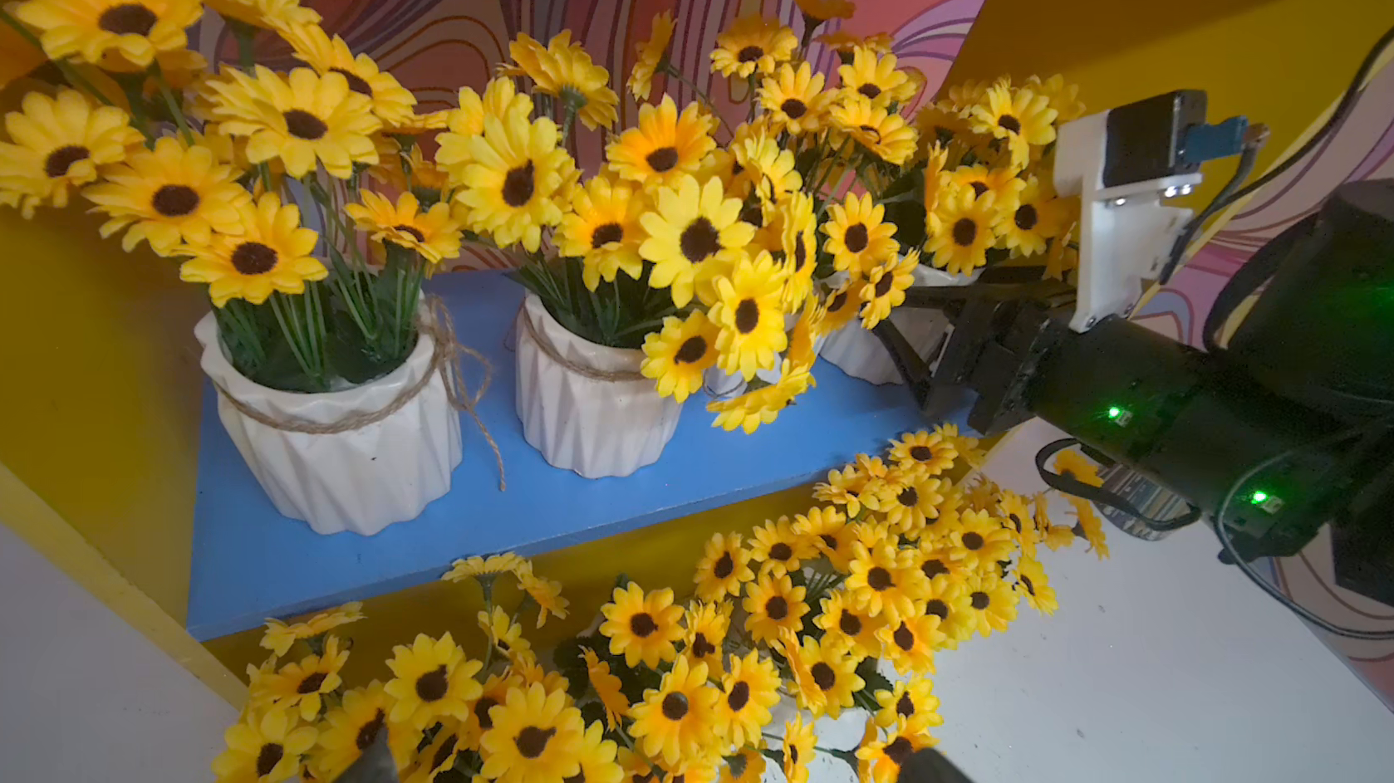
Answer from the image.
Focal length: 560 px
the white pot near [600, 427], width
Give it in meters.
I'd estimate 0.083 meters.
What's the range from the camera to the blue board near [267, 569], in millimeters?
It's 237 millimeters away.
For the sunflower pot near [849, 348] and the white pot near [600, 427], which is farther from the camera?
Farther: the sunflower pot
